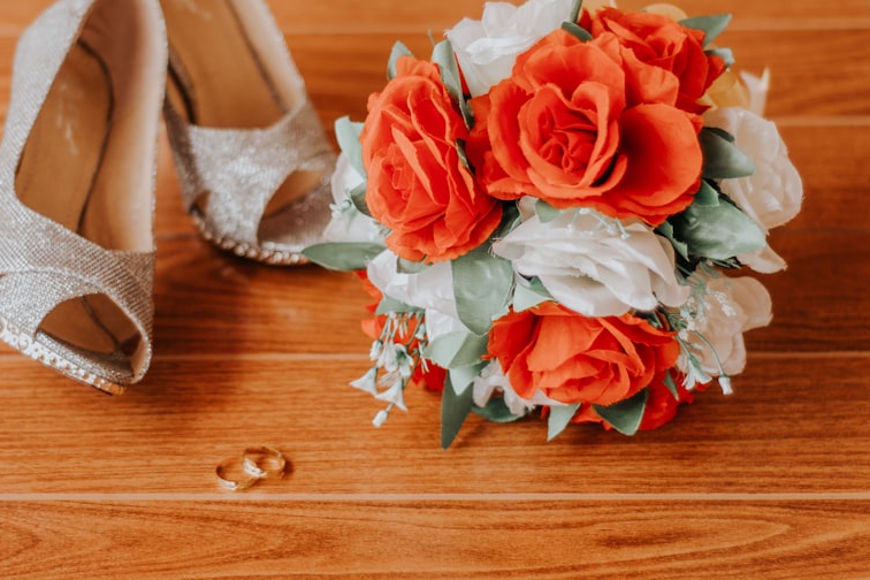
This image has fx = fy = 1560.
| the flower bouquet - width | 20.2 cm |
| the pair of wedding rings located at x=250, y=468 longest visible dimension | 3.8 cm |
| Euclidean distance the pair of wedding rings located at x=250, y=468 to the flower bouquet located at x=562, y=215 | 24.3 cm |
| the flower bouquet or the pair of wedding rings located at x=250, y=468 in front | The flower bouquet |
